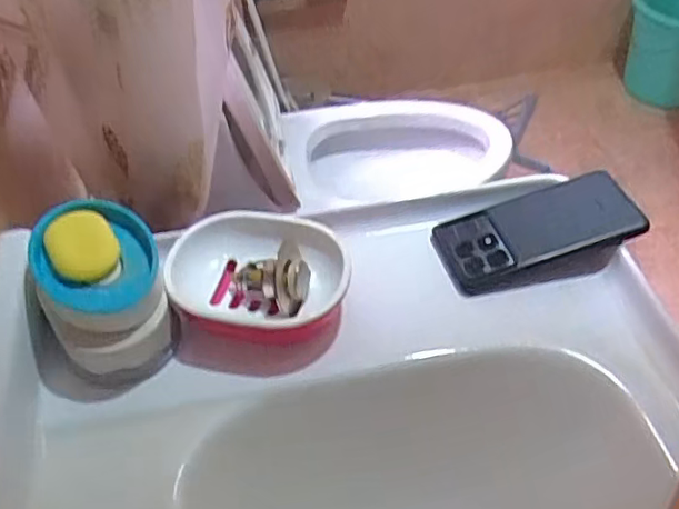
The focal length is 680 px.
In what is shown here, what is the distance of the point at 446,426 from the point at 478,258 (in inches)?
5.40

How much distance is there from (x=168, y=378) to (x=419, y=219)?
0.253m

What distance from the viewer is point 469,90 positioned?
7.506 ft

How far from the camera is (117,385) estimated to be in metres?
0.498

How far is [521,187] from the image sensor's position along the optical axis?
0.607 meters

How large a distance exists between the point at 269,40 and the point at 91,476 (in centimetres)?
175.1

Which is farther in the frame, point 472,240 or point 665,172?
point 665,172

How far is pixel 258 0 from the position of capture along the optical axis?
1912mm

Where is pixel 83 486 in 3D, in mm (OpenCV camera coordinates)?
(-179, 163, 470)

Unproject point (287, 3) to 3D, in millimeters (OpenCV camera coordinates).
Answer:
(-152, -730, 1967)

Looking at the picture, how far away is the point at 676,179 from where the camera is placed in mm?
2003

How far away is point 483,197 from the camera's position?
604 mm

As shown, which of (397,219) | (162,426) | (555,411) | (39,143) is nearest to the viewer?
(162,426)

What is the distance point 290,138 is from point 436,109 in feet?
1.088

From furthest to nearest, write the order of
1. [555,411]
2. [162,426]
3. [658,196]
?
1. [658,196]
2. [555,411]
3. [162,426]

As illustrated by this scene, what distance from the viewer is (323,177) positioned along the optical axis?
1.518 meters

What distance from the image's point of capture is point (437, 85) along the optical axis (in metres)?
2.268

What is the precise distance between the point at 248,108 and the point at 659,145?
147.3cm

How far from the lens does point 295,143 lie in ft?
4.819

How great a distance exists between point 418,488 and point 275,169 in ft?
2.406

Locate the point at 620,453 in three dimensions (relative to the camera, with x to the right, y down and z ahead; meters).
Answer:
(0.218, 0.155, 0.530)

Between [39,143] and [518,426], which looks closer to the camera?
[518,426]
